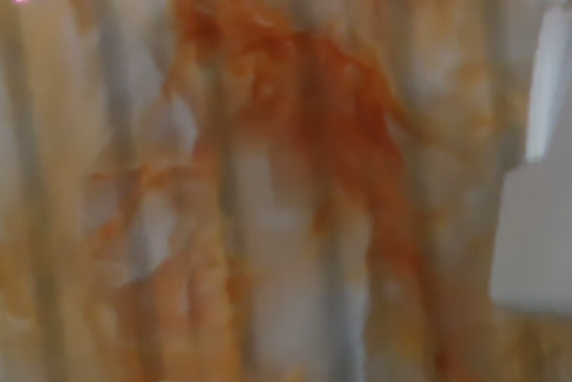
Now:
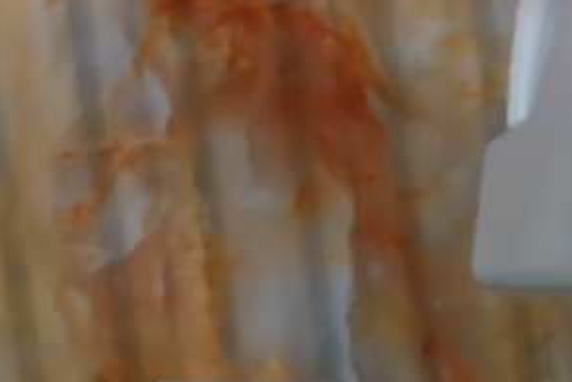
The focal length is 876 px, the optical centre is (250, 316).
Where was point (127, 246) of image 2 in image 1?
[152, 263]
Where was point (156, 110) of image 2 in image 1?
[184, 133]
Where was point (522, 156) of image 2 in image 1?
[541, 188]
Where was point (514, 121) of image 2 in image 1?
[533, 156]
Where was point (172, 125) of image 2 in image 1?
[198, 148]
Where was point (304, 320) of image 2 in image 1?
[322, 336]
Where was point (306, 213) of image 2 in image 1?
[325, 234]
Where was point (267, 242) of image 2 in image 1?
[287, 261]
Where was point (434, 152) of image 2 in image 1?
[447, 177]
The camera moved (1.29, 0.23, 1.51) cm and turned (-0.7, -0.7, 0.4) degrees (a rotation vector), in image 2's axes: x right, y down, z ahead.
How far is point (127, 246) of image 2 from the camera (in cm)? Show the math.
In image 1: (152, 263)
Lens distortion: small
Corrected for the turn = (152, 263) rotated by (0.7, 0.7, -0.4) degrees = (162, 253)
Shift in x = 162 - 127 = 35 px
Pixels from centre = 162 - 250 = -88 px
Depth = (focal length × move right - pixels from centre × move ahead) / shift = (876 × 1.29 - (-88) × 1.51) / 35 = (1130.04 - (-132.88)) / 35 = 1262.92 / 35 = 36.1 cm
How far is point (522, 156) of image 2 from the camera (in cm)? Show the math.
In image 1: (541, 188)
Lens distortion: small
Corrected for the turn = (541, 188) rotated by (0.7, 0.7, -0.4) degrees = (553, 174)
Shift in x = 553 - 522 = 31 px
Pixels from centre = 553 - 250 = 303 px
Depth = (focal length × move right - pixels from centre × move ahead) / shift = (876 × 1.29 - 303 × 1.51) / 31 = (1130.04 - 457.53) / 31 = 672.51 / 31 = 21.7 cm
